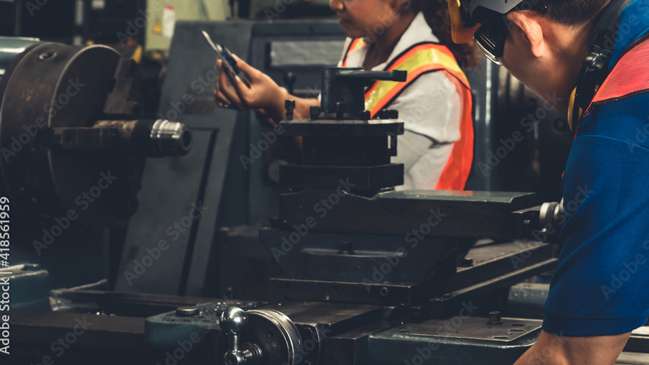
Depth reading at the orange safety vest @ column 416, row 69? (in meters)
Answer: 2.50 m
